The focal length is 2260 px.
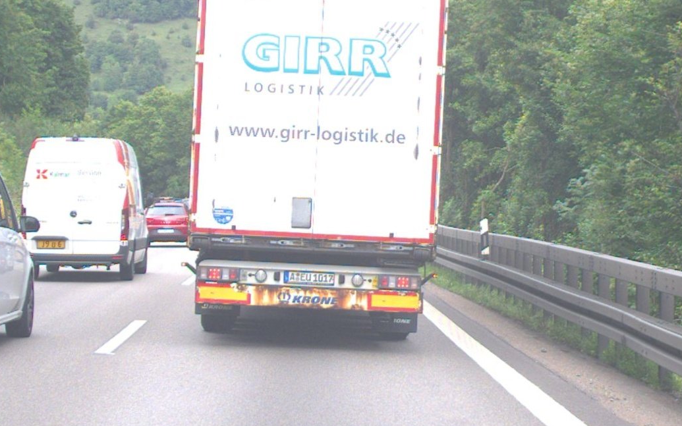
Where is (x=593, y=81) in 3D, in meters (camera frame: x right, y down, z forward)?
(6.83, -3.52, 61.11)

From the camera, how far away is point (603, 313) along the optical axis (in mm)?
22974

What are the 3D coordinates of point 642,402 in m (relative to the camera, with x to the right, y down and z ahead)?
(2.47, 1.55, 18.50)

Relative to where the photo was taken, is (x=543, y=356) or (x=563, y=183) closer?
(x=543, y=356)

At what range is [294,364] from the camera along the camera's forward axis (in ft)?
68.5

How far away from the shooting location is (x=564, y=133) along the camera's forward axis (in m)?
70.5

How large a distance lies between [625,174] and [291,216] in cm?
3927

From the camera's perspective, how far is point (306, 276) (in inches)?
894

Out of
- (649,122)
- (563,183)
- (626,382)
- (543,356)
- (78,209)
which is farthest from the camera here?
(563,183)

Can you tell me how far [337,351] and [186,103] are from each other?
2.95m

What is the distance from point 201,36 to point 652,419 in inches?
281

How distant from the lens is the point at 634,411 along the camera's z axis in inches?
702

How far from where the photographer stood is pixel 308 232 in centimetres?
2240

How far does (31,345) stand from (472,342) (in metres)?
5.72

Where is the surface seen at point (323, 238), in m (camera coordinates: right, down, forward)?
(-0.18, 0.25, 22.33)

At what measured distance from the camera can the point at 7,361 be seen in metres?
20.5

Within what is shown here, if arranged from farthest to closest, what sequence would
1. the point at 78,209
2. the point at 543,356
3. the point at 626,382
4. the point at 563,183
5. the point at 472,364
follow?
1. the point at 563,183
2. the point at 78,209
3. the point at 543,356
4. the point at 472,364
5. the point at 626,382

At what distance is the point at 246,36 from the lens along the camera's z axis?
22.3m

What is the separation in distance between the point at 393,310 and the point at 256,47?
9.66 ft

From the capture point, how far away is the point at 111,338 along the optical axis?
2401cm

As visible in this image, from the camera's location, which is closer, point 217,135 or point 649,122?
point 217,135

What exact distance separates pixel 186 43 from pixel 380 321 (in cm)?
391
